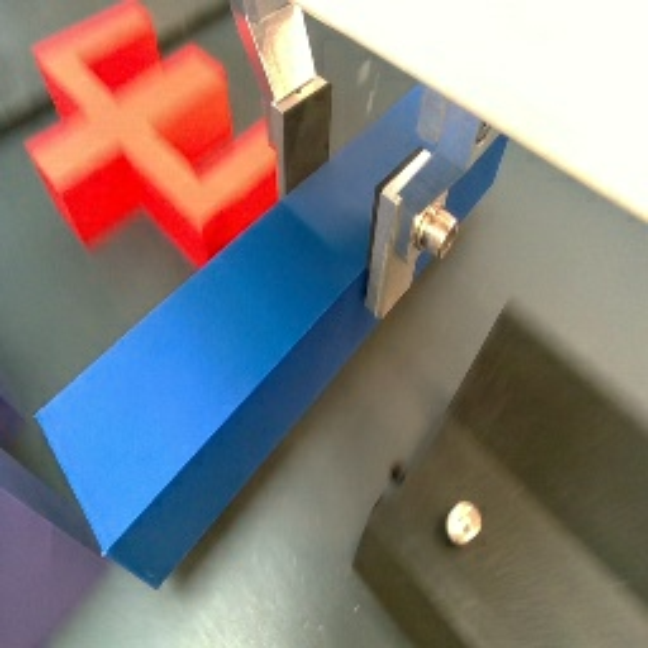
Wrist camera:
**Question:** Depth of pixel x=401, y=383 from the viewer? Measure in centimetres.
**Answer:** 17.3 centimetres.

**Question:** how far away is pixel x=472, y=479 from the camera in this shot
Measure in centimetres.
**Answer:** 14.8 centimetres.

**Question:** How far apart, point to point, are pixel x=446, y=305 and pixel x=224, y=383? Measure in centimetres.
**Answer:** 11.8 centimetres.

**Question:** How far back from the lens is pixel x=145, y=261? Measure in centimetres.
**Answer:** 20.0 centimetres.

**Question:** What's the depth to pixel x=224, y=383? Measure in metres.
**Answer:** 0.120 metres.

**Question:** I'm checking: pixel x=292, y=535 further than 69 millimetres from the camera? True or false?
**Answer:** True.

